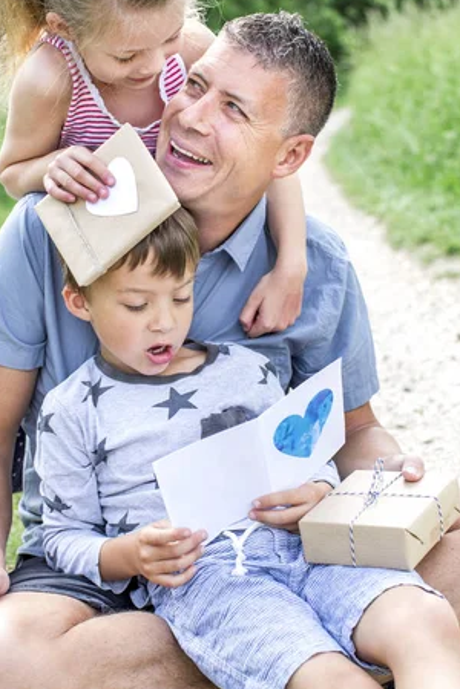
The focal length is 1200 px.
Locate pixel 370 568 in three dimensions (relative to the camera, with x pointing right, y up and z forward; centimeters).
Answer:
(27, -43, 233)

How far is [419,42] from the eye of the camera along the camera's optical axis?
40.0ft

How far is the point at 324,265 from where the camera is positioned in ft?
9.34

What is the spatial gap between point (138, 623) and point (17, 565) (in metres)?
0.37

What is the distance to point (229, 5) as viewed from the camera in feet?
66.3

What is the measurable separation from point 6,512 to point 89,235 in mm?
649

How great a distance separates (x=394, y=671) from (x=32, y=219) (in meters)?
1.22

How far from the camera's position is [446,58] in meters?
9.91

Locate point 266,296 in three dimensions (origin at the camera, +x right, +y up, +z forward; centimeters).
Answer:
(8, 11, 267)

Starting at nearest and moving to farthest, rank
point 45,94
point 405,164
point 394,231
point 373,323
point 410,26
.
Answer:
point 45,94 < point 373,323 < point 394,231 < point 405,164 < point 410,26

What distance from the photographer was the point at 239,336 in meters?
2.74

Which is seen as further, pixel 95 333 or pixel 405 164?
pixel 405 164

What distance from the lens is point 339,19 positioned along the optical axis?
845 inches

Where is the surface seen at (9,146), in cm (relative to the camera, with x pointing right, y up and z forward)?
(-52, 47, 282)

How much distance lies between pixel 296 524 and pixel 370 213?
5.33 meters

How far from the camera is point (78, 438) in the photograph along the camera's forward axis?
95.6 inches

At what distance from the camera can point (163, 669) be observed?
233cm

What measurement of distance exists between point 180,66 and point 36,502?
112cm

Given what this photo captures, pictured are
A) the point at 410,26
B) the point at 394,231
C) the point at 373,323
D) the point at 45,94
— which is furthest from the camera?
the point at 410,26

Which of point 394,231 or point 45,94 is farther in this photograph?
point 394,231

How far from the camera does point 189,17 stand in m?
3.11

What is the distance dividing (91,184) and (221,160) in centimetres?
33

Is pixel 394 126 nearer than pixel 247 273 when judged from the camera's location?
No
